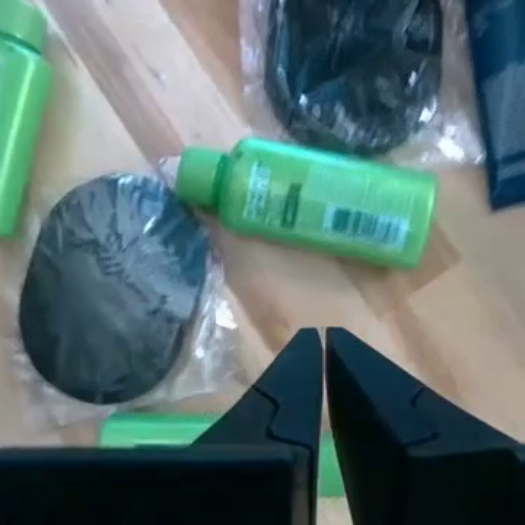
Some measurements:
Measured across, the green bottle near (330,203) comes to 3.6 centimetres.
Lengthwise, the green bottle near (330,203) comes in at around 9.8 centimetres.
